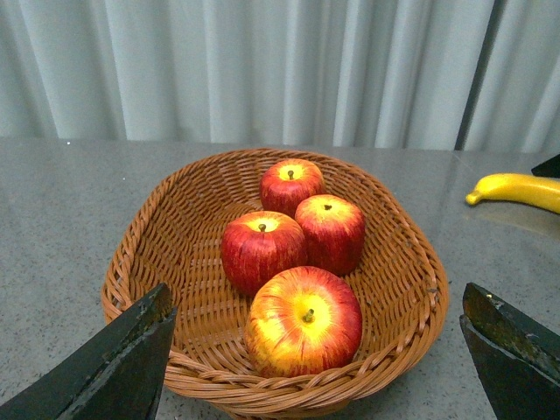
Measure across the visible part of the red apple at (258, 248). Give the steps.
Physical size ≈ 6.9 cm
Edges: (224, 269), (298, 224)
Size in the image = √((298 - 224)² + (269 - 224)²) = 87 px
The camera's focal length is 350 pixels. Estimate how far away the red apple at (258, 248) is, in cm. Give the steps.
Depth = focal length · physical size / size in the image = 350 · 6.9 / 87 = 27.8 cm
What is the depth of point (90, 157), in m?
0.599
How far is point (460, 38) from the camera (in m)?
0.587
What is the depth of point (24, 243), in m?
0.375
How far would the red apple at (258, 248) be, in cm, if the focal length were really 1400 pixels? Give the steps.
Depth = focal length · physical size / size in the image = 1400 · 6.9 / 87 = 111.0 cm
